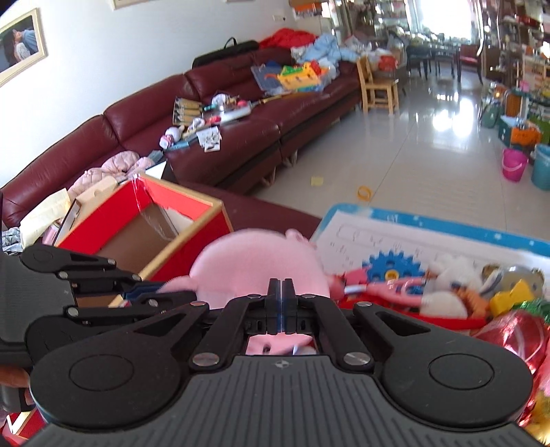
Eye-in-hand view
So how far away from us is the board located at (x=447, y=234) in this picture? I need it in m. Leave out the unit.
0.45
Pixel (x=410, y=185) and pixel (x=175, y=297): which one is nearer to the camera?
pixel (x=175, y=297)
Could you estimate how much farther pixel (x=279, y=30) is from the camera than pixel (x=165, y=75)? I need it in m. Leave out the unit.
0.68
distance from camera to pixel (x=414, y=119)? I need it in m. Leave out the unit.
2.09
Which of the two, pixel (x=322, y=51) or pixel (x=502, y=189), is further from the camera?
pixel (x=322, y=51)
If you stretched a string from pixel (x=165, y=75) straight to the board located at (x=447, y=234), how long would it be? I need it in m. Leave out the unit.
2.09
